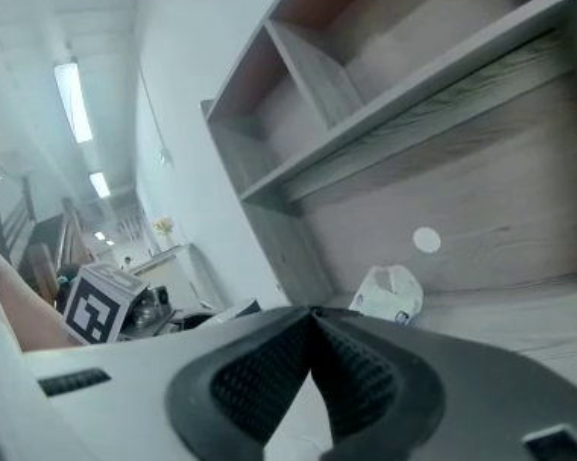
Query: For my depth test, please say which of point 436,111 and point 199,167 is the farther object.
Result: I think point 199,167.
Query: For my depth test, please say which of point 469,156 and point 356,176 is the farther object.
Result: I think point 356,176.
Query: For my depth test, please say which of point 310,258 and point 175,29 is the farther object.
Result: I think point 175,29.
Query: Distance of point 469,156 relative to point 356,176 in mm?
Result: 209 millimeters or so.
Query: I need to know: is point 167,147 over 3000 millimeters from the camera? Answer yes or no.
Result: no
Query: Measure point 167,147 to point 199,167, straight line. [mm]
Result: It comes to 531 millimeters.
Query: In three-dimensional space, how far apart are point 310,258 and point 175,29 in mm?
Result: Roughly 1143 millimeters.
